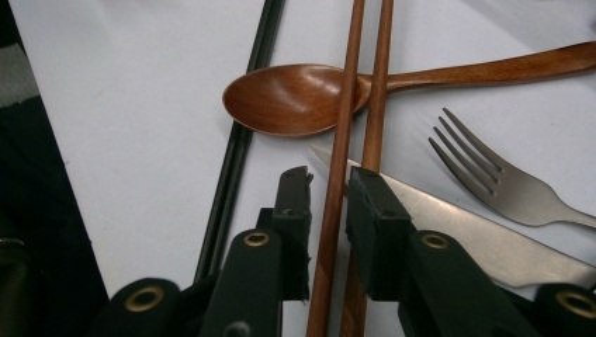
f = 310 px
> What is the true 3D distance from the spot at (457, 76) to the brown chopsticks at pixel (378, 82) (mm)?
39
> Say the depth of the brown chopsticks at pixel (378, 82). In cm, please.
14.1
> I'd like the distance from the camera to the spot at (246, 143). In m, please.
0.150
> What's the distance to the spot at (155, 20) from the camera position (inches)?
8.1
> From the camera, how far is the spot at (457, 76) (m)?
0.145
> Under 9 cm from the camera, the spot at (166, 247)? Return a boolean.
false
